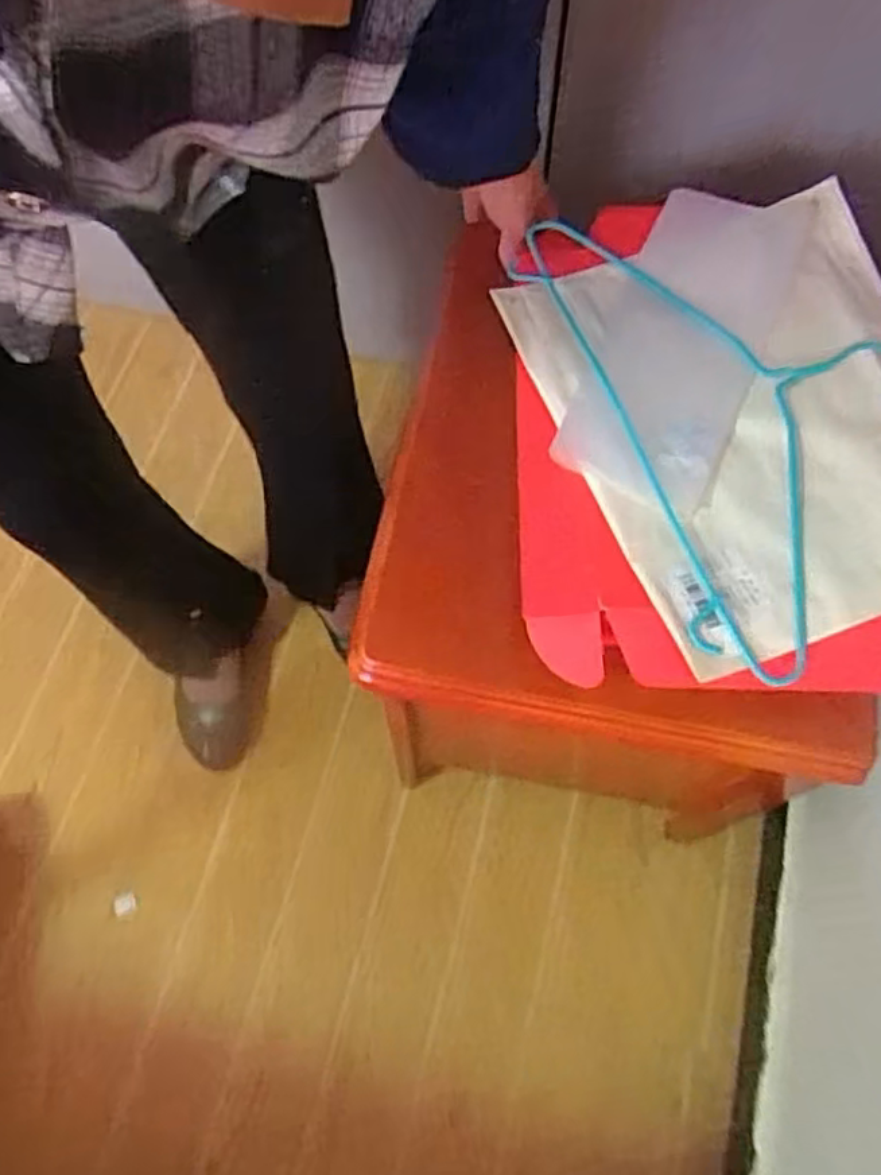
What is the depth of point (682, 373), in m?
0.64
